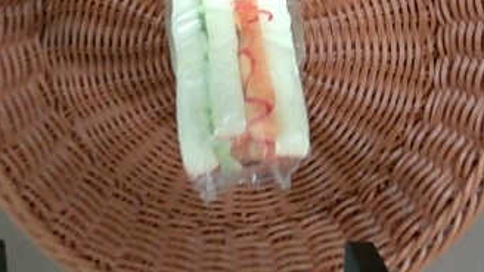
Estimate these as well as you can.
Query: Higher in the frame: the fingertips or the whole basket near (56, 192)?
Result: the whole basket near (56, 192)
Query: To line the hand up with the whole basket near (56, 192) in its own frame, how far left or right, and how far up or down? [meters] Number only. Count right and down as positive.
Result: -0.079, 0.043
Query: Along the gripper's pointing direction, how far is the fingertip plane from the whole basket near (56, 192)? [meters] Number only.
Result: 0.150
